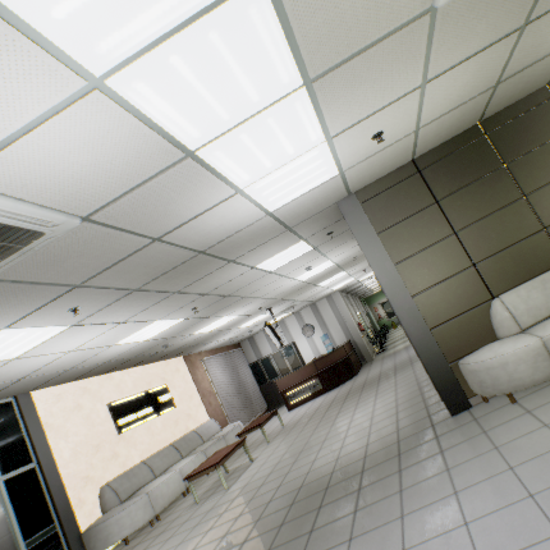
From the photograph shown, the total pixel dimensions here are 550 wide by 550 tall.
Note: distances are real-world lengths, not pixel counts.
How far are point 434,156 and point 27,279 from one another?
4984 mm

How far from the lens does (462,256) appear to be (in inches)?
208

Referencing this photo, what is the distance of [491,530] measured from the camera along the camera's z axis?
263 cm

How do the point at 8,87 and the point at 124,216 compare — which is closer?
the point at 8,87

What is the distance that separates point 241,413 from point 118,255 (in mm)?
12123

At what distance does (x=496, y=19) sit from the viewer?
316 cm

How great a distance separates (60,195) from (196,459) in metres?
8.80

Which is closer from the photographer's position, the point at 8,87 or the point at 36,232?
the point at 8,87

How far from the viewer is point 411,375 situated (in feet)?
30.7

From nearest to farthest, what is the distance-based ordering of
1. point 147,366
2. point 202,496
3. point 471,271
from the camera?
point 471,271 < point 202,496 < point 147,366

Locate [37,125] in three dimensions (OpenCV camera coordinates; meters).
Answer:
(-1.24, -0.79, 2.30)

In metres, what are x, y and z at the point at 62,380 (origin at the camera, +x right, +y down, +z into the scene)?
(-4.18, 2.09, 8.65)

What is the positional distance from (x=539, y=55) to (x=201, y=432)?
11.7 metres

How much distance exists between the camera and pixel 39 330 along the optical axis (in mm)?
5286

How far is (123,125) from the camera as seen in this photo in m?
2.55

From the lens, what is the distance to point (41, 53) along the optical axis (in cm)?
190

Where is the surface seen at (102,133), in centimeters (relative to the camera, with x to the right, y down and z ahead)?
(-101, -84, 254)

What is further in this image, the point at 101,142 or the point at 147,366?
the point at 147,366

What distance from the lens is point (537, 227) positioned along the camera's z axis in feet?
16.5

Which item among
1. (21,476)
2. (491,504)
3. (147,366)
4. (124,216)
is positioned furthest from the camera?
(147,366)

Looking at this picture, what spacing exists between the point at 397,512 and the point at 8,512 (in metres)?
6.51

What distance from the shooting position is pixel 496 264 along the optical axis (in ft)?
16.9

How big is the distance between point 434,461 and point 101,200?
3.99 m
